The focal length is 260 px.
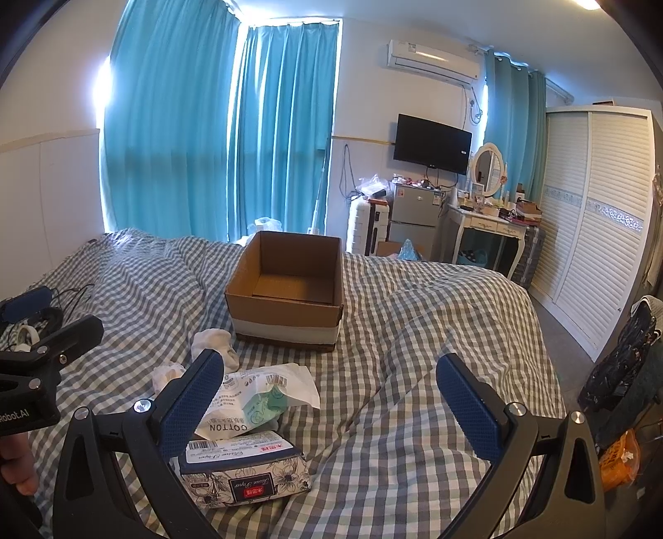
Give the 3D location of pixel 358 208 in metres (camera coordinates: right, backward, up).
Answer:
(0.202, -1.871, 0.526)

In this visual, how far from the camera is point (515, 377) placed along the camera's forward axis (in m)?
0.309

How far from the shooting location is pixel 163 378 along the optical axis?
9.45 inches

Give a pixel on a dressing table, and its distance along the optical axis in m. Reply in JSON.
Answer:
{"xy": [493, 226], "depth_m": 1.824}

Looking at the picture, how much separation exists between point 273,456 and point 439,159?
236.4 centimetres

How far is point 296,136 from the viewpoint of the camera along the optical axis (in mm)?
2044

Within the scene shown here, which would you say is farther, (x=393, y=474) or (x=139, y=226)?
(x=139, y=226)

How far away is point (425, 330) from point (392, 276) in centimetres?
25.6

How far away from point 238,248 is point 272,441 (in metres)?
0.609

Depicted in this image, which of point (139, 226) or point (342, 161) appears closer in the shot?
point (139, 226)

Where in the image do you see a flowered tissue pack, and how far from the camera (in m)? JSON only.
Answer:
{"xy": [244, 470], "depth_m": 0.156}

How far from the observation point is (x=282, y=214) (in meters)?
2.360

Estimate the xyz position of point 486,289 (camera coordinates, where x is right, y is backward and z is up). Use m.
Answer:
(0.314, -0.450, -0.022)

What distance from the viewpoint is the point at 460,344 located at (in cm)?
35.1

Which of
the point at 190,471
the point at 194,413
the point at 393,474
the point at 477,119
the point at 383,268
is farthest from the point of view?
the point at 477,119

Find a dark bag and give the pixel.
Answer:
(621, 356)

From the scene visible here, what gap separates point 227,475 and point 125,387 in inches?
8.16

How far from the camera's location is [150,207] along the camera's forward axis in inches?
44.97

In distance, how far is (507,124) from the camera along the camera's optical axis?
1.689 m

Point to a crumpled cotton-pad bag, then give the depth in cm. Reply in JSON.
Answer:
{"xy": [257, 400], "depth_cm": 23.3}

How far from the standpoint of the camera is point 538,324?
0.425 m
